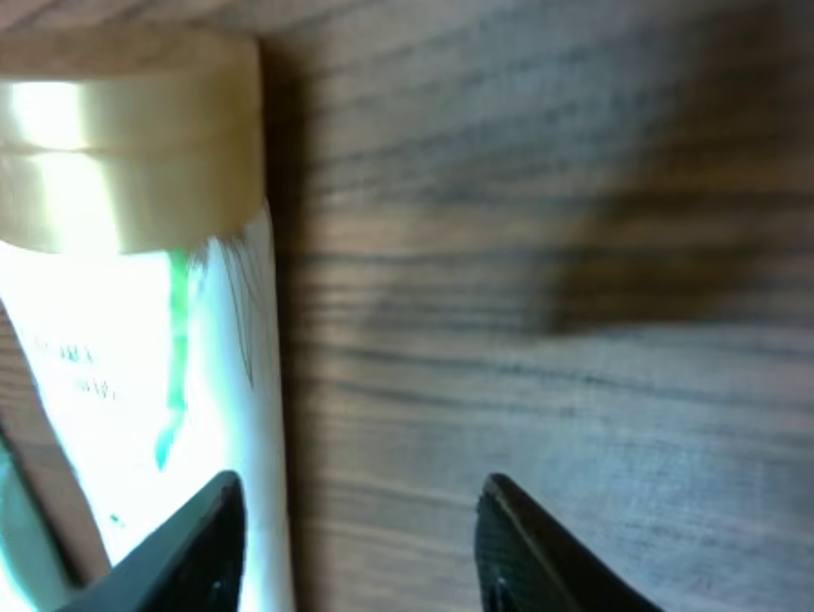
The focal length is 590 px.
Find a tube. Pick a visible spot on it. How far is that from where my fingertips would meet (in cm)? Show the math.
Where the fingertips would meet: pixel (356, 505), depth ≈ 9.5 cm
Tube: pixel (104, 114), depth ≈ 8.1 cm
Ahead = object depth - fingertip depth = 8.1 - 9.5 = -1.4 cm
Right of the fingertips ≈ -3.4 cm
Down from the fingertips ≈ -5.9 cm
Total distance = √(ahead² + right² + down²) = √((-1.4)² + (-3.4)² + (-5.9)²) = 7.0 cm
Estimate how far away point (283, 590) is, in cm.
14.7
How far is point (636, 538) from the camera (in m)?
0.12
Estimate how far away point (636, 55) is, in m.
0.09
